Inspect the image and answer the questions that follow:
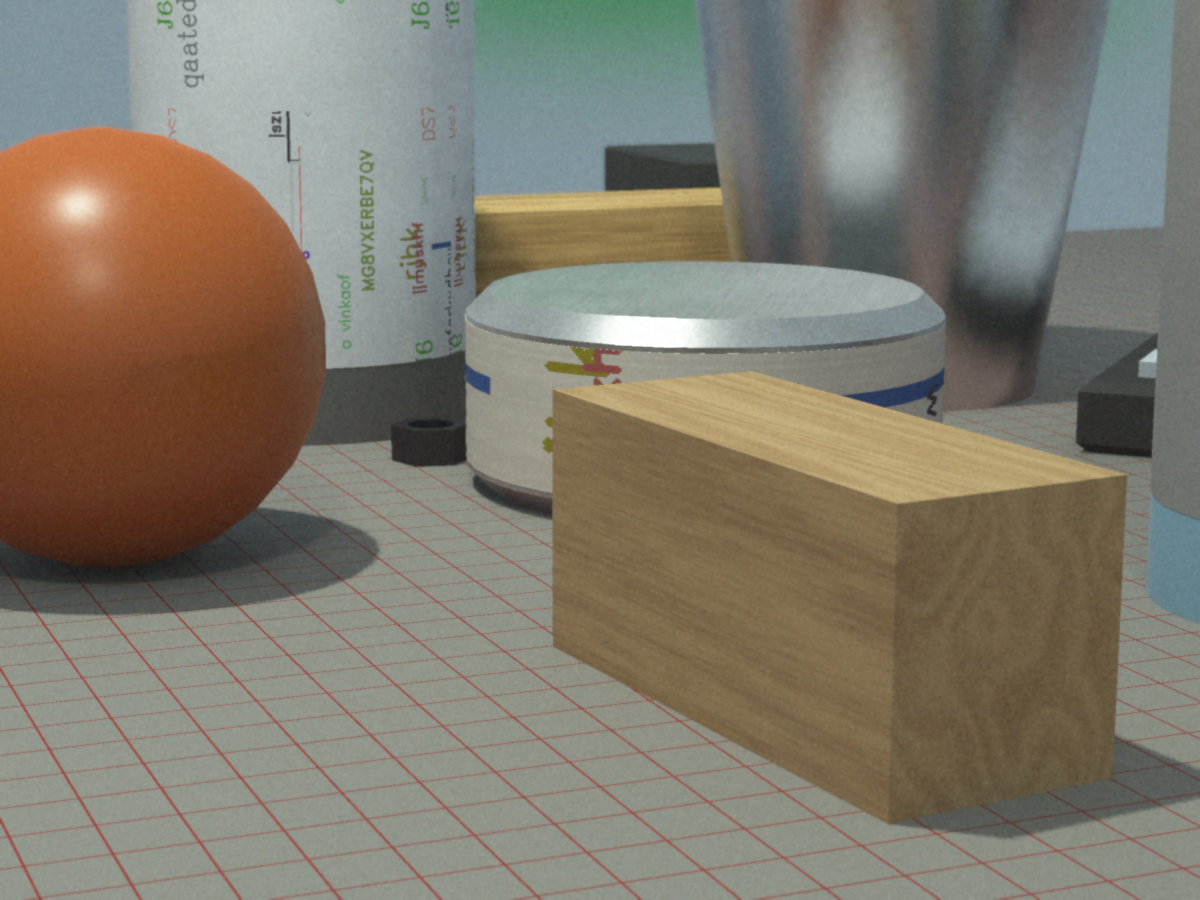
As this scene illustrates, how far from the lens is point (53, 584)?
36.0cm

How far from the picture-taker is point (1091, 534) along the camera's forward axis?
267 mm

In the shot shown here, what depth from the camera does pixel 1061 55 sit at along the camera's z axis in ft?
1.592

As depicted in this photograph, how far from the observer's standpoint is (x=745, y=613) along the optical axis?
0.927 ft

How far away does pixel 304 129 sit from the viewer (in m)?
0.451

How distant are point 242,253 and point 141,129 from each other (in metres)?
0.130

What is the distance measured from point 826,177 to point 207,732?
235 millimetres

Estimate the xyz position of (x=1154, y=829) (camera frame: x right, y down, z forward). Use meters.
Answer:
(0.060, 0.041, 0.259)

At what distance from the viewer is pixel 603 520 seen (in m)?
0.311

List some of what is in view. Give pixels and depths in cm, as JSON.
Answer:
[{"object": "block", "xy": [843, 586], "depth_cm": 26.4}, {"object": "ball", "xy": [145, 347], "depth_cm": 33.6}]

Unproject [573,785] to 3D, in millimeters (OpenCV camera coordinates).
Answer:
(-3, 38, 272)

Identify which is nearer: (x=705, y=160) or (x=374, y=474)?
(x=374, y=474)

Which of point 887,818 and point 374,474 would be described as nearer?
point 887,818

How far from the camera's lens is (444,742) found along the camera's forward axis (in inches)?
11.31

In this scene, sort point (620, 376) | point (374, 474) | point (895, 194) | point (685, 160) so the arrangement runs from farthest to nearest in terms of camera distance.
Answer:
point (685, 160)
point (895, 194)
point (374, 474)
point (620, 376)

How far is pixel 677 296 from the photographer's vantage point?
1.361ft

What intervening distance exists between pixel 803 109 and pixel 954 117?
30 millimetres

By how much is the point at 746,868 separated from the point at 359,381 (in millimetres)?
231
